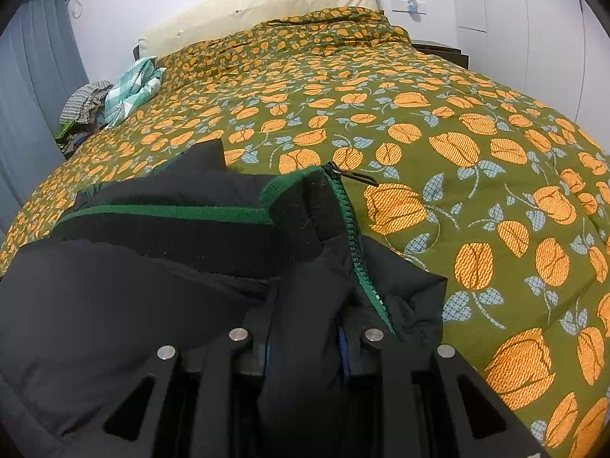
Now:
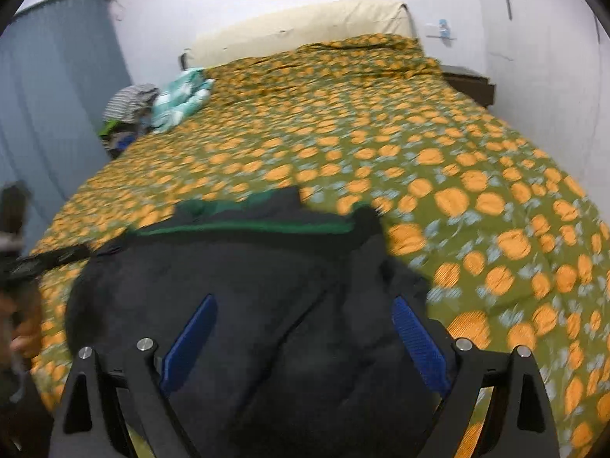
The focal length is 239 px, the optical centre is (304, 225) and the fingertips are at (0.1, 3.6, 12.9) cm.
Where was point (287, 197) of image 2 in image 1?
[194, 154]
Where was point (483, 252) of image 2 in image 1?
[521, 217]
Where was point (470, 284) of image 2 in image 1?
[515, 273]
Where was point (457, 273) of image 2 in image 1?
[492, 256]
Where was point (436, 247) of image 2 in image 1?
[447, 215]
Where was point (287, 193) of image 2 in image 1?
[196, 150]
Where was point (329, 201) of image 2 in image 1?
[266, 161]
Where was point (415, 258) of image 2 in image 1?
[414, 237]
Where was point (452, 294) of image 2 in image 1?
[491, 295]
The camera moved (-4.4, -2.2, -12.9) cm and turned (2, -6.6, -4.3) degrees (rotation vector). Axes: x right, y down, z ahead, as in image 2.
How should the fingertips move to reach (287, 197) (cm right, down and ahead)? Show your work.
Same point in image 1: (194, 154)
Lens distortion: too large to triangulate
Estimated depth ≈ 33.6 cm
Right of the camera = (x − centre x) × depth / focal length = (287 − 304) × 33.6 / 239 = -2.4 cm
Down from the camera = (y − centre y) × depth / focal length = (197 − 225) × 33.6 / 239 = -3.9 cm
Offset = (right, down, depth) − fingertips = (-2.4, -3.9, 33.6) − (0.1, 3.6, 12.9) = (-2.5, -7.5, 20.7) cm
Between the fingers? no
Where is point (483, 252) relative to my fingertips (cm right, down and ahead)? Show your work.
Same point in image 1: (521, 217)
Lens distortion: too large to triangulate
Estimated depth ≈ 23.2 cm
Right of the camera ≈ 22.1 cm
Down from the camera ≈ 3.2 cm
Offset = (right, down, depth) − fingertips = (22.1, 3.2, 23.2) − (0.1, 3.6, 12.9) = (22.0, -0.4, 10.3) cm
Between the fingers? no
